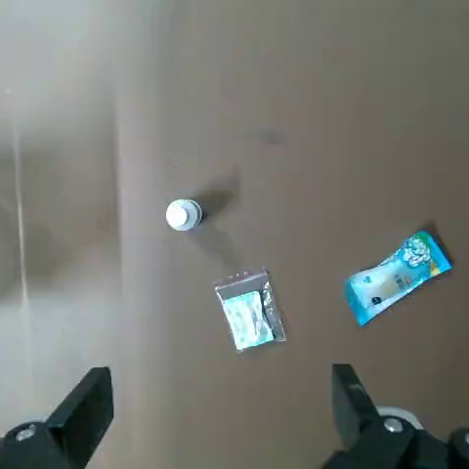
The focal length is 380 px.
Question: What is the fingertip distance to the little white bottle?
Options: 384 millimetres | 586 millimetres | 1368 millimetres | 896 millimetres
Answer: 384 millimetres

